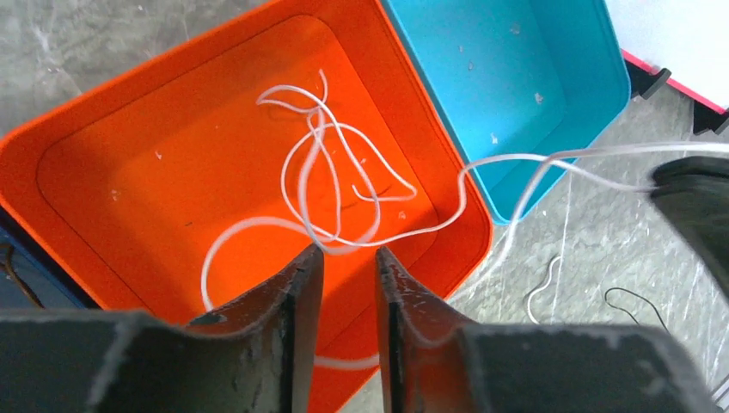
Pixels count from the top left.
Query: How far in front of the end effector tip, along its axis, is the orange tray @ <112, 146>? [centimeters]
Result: About 6.0 cm, forward only.
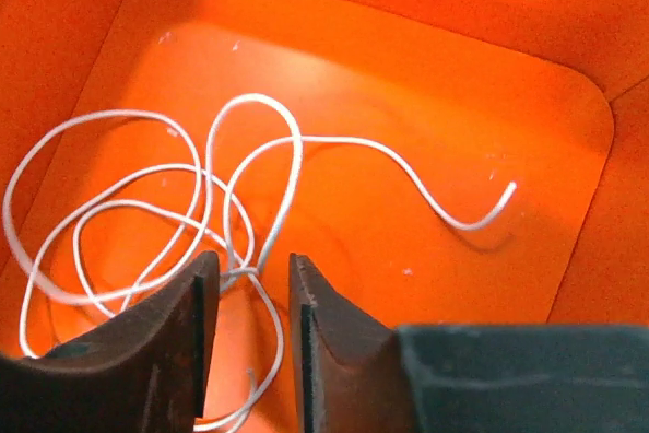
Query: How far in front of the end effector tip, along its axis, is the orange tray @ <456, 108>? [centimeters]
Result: About 4.5 cm, forward only.
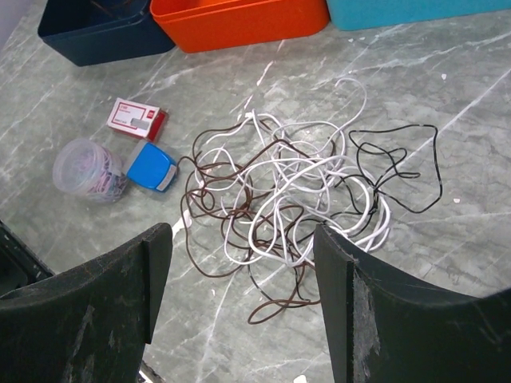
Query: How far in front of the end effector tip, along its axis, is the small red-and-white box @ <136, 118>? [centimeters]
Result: About 23.1 cm, forward only.
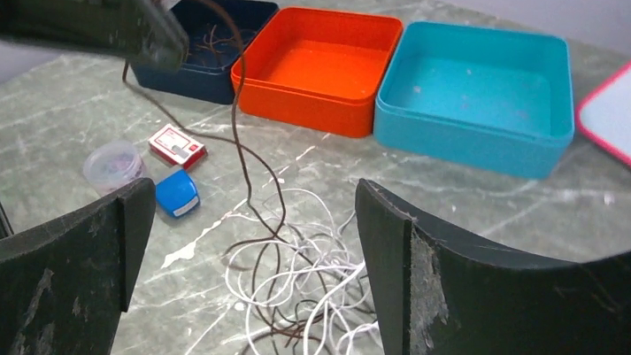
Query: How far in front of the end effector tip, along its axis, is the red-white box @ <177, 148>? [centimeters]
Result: About 21.0 cm, forward only.
